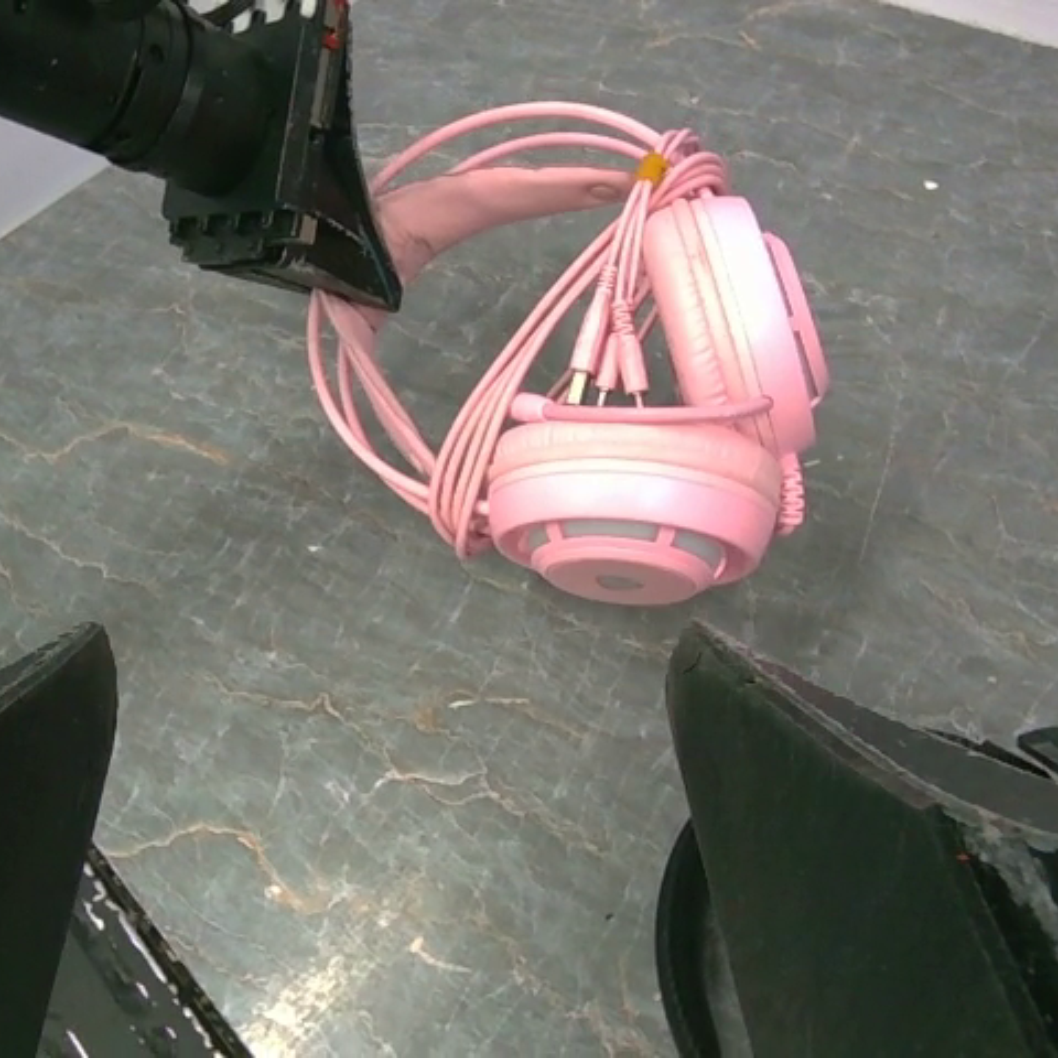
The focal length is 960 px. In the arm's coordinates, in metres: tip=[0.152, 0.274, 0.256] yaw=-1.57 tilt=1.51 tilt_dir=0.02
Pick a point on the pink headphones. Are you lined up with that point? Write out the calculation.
Pink headphones: at (635, 497)
Where the gripper would land if lowered vertically: (521, 961)
Offset right in the image ≈ 0.055 m
Offset up in the image ≈ 0.115 m
Image right, in the arm's axes = (cos(yaw), sin(yaw)) = (cos(-1.57), sin(-1.57)) = (0.001, -1.000)
Image up, in the arm's axes = (-sin(yaw), cos(yaw)) = (1.000, 0.001)
Move = offset right · image right + offset up · image up = 0.055 · (0.001, -1.000) + 0.115 · (1.000, 0.001) = (0.115, -0.055) m
Goal = tip + move = (0.152, 0.274) + (0.115, -0.055) = (0.267, 0.219) m
Length of the move = √(0.115² + (-0.055)²) = 0.127 m
Lined up (within 0.02 m)? 0.127 ≥ 0.02, so no
